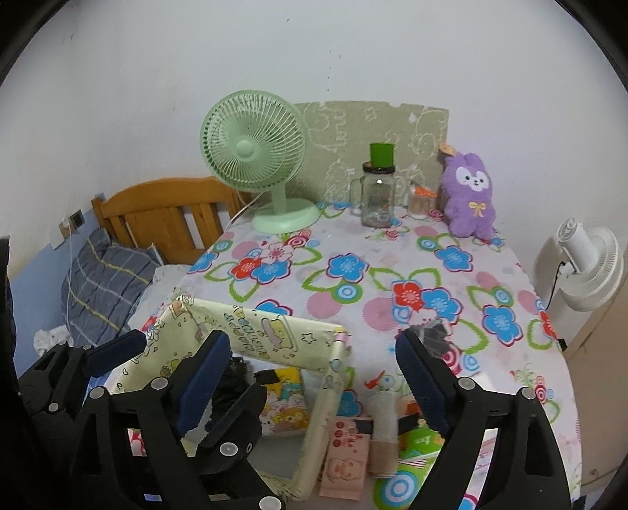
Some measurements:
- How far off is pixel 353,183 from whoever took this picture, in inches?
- Approx. 24.5 inches.
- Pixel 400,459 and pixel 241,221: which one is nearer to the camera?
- Pixel 400,459.
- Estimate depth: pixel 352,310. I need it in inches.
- Approx. 13.8 inches.
